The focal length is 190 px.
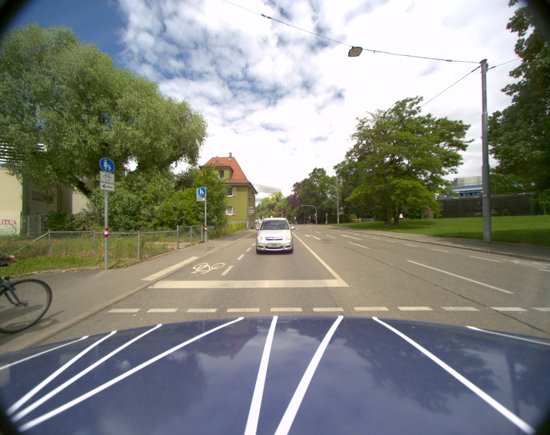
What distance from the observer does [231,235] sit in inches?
738

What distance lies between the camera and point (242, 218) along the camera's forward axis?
28.7 metres

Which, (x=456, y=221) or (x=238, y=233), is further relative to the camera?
(x=456, y=221)

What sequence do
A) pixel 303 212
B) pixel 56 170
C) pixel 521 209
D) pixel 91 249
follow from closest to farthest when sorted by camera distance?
pixel 91 249 → pixel 56 170 → pixel 521 209 → pixel 303 212

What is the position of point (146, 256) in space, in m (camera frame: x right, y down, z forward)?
(-4.81, 1.37, 7.16)

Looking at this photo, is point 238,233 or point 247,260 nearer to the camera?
point 247,260

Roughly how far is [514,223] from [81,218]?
4027 cm

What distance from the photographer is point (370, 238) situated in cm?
1520

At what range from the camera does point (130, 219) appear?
15289mm

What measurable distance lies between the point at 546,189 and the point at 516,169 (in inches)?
78.9

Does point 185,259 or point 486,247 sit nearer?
point 185,259

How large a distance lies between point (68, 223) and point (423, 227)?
34787mm

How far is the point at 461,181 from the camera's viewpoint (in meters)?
73.8

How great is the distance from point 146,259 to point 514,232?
22.8 meters

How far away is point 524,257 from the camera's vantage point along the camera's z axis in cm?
719

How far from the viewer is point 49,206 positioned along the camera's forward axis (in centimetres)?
2137

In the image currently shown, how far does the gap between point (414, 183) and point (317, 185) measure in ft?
139

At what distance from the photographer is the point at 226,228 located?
20.4 m

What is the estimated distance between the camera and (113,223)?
50.3ft

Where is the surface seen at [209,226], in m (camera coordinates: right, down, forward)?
(-5.08, 0.50, 14.69)

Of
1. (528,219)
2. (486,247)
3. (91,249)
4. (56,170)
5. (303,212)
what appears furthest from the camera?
(303,212)

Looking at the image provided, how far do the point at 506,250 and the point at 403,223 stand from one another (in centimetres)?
2295

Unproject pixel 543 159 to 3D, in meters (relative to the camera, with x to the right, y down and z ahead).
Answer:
(10.09, -2.27, 7.30)
